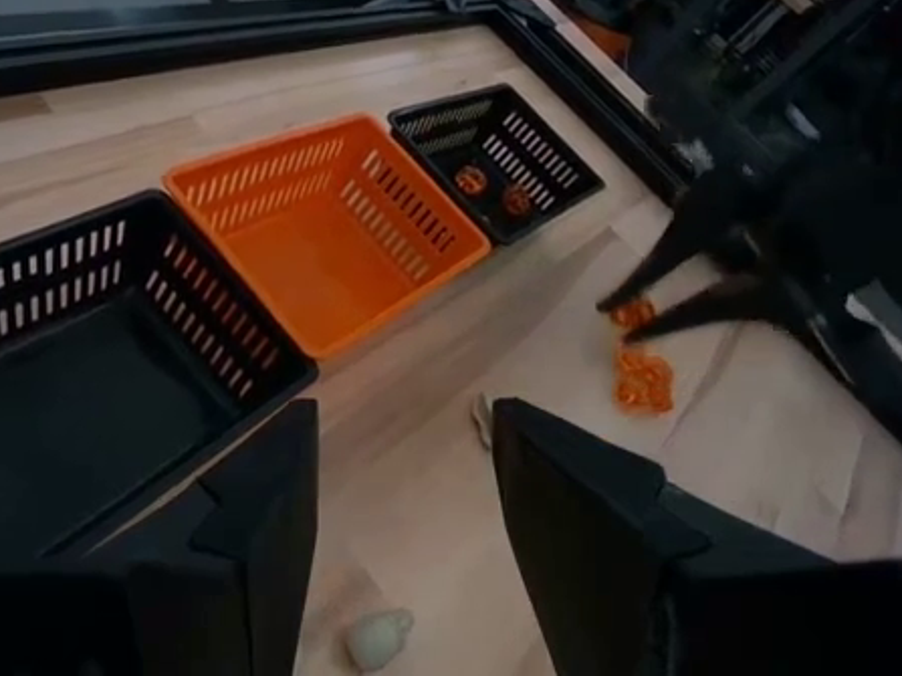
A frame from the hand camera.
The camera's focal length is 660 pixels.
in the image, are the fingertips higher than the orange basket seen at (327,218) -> No.
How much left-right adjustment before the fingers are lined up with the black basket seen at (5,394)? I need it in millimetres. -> Left 156 millimetres.
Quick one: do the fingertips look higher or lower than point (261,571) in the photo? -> Higher.
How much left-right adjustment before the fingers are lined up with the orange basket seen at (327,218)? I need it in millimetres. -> Left 30 millimetres.
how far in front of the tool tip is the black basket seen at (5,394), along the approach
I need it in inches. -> Approx. 5.6 inches.
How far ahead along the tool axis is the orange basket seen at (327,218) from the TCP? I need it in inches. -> Approx. 12.3 inches.
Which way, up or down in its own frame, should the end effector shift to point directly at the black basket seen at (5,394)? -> Down.
